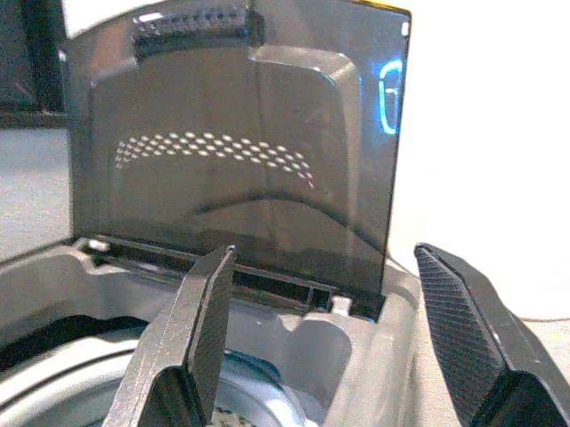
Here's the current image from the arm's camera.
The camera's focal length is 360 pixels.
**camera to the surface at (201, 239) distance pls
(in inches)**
17.2in.

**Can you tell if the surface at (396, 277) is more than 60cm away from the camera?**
No.

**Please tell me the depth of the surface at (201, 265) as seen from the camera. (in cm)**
9.5cm.

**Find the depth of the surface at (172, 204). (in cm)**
44.2cm.

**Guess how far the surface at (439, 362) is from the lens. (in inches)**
3.7in.

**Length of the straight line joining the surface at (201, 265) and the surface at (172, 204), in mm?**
367mm.

